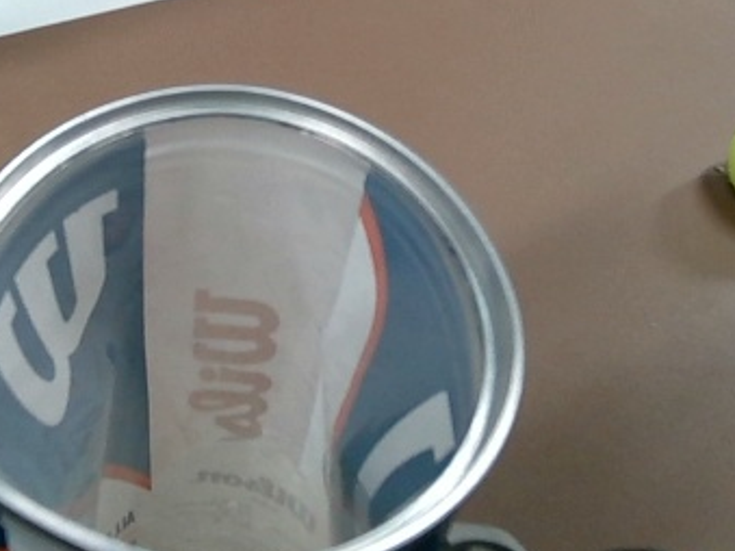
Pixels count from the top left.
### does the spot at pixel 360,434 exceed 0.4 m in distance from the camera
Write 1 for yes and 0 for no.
0

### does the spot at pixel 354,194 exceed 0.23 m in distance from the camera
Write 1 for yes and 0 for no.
0

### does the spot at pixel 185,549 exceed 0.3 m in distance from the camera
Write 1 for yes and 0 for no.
0

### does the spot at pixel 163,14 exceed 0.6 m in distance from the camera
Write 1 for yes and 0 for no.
0

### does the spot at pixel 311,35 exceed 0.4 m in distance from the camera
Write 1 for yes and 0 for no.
1

